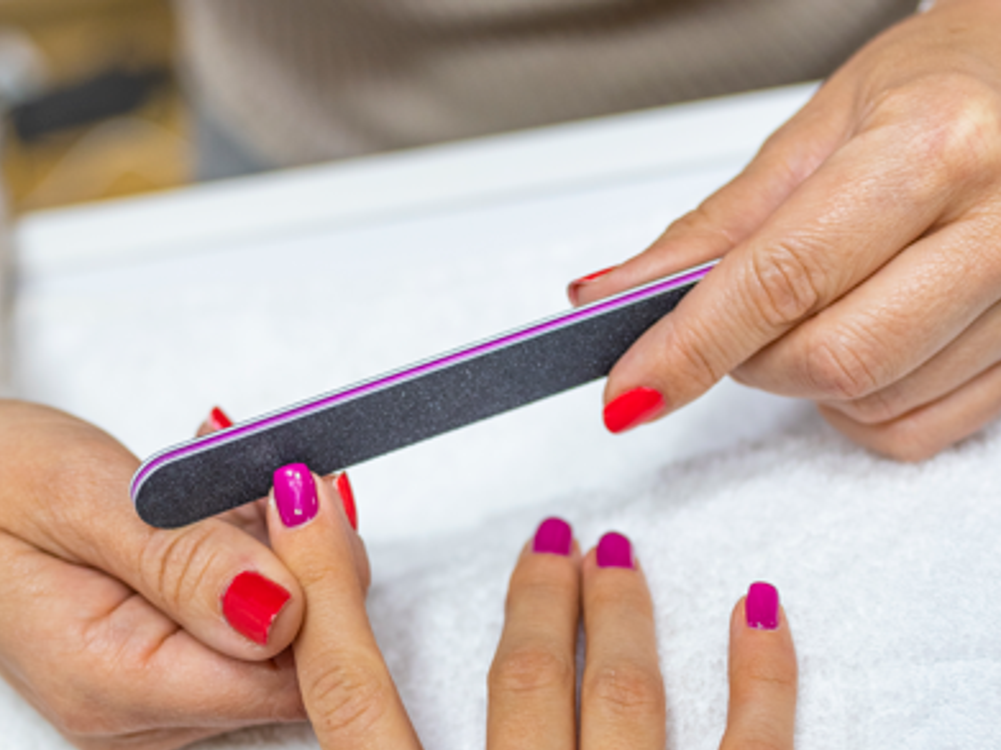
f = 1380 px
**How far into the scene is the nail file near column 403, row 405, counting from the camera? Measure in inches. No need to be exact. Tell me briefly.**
Around 11 inches.

